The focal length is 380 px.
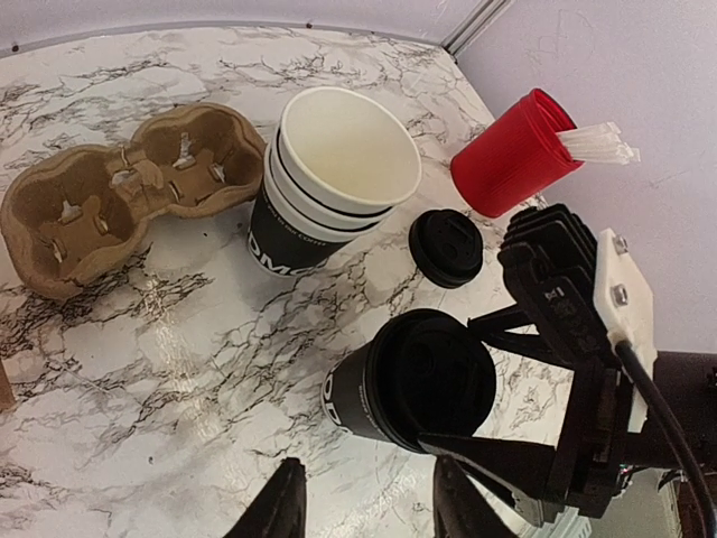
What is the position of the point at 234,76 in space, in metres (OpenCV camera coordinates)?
(-0.145, -0.221, 0.364)

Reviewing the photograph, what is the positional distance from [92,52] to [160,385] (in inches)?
13.94

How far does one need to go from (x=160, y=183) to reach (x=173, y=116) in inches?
2.58

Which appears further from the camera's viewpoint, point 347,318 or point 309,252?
point 347,318

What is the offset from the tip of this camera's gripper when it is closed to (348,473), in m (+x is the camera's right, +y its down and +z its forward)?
(-0.014, 0.105, 0.183)

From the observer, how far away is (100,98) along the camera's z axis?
0.907 ft

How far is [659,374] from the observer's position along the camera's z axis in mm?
125

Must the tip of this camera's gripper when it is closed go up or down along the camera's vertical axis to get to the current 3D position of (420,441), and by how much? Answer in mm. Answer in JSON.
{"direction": "down", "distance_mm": 32}

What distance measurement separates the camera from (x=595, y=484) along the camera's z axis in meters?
0.108

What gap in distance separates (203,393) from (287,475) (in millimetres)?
197

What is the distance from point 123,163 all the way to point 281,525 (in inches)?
10.81

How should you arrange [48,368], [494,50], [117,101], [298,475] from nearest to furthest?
[298,475]
[48,368]
[117,101]
[494,50]

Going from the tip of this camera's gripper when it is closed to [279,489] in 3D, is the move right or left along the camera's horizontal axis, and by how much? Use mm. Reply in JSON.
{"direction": "left", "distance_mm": 20}

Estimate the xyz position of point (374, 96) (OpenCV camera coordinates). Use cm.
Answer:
(1.3, -23.9, 46.7)

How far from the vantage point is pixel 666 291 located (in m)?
0.518

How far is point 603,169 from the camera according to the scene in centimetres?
55.7

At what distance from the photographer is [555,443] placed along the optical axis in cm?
40.5

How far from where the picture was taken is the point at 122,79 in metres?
0.294

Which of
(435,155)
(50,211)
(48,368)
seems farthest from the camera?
(435,155)

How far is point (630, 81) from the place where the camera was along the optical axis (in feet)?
1.527

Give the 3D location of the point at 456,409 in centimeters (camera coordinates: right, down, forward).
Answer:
(5.2, 7.6, 20.2)

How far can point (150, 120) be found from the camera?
252 mm

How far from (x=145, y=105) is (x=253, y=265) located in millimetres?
197

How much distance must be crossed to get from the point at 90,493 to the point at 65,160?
23.4cm

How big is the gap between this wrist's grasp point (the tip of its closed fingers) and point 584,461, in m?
0.088

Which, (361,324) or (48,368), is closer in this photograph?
(48,368)

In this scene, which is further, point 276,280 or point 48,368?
point 276,280
